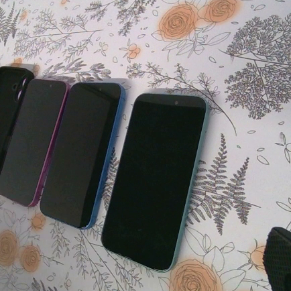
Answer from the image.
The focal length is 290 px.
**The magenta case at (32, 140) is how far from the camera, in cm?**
33

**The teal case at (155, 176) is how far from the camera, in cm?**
24

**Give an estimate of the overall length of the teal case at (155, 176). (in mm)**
146

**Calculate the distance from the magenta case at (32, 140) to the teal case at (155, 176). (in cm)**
16

